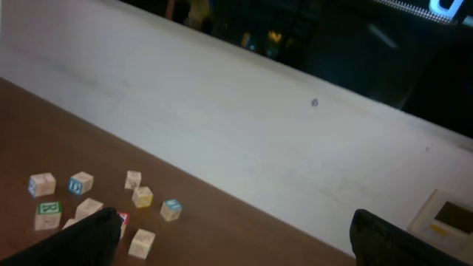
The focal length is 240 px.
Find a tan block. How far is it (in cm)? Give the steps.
Position in the image: (143, 239)
Edge pixels: (132, 240), (151, 247)
Apparent span = sqrt((151 - 132)^2 + (247 - 240)^2) = 20 px
Real span ≈ 3.1 cm
Distance from the camera = focal length * real span / apparent span = 240 * 3.1 / 20 = 37.2 cm
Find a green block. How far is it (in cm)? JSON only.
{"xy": [48, 207], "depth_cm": 38.4}
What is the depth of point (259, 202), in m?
0.686
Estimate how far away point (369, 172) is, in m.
0.593
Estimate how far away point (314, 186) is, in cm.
63.5
